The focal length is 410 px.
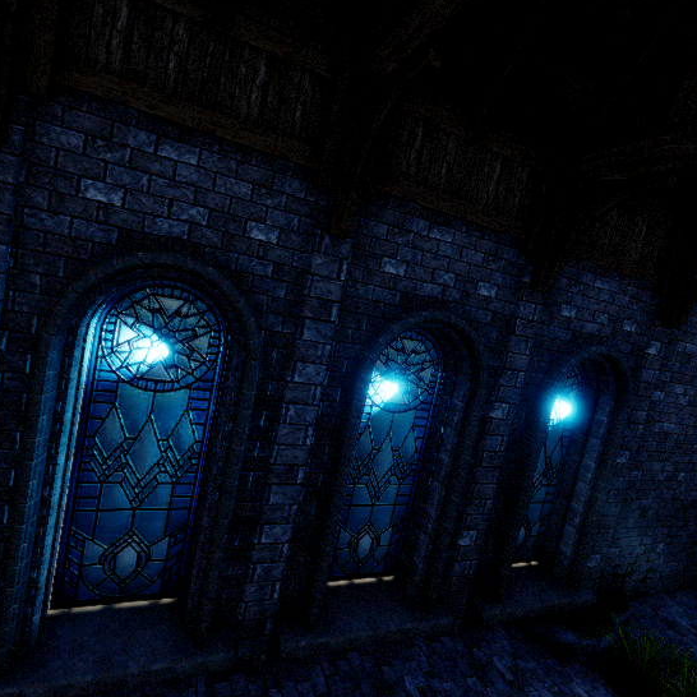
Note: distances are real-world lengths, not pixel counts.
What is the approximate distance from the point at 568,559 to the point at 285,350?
6230 millimetres

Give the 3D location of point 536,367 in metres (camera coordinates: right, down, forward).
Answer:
(2.78, 0.27, 5.96)

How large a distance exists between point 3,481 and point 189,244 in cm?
274

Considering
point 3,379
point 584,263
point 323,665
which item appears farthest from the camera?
point 584,263

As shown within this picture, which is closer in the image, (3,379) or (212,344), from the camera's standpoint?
(3,379)

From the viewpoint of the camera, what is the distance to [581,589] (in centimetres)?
704

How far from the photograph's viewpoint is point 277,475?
15.6 feet

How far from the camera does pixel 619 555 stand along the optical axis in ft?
25.1

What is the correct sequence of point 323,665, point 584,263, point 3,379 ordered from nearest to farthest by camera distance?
point 3,379 → point 323,665 → point 584,263

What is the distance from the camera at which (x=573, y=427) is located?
709 centimetres

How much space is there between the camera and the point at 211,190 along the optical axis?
3962 mm

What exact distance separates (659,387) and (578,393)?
155 cm

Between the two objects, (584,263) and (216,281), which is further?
(584,263)

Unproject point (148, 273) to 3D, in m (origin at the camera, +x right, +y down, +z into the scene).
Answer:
(-1.87, -0.71, 3.87)

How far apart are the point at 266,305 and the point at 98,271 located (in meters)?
1.53

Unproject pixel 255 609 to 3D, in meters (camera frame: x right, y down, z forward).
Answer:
(-1.09, 3.08, 5.03)

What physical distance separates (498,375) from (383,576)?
343 centimetres

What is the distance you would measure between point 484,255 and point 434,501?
3413mm

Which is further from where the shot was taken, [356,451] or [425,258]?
[356,451]

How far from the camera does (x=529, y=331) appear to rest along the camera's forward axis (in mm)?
5681

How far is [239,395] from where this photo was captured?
433cm

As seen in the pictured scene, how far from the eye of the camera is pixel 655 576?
8.26 metres

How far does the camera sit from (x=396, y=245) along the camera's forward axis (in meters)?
4.77
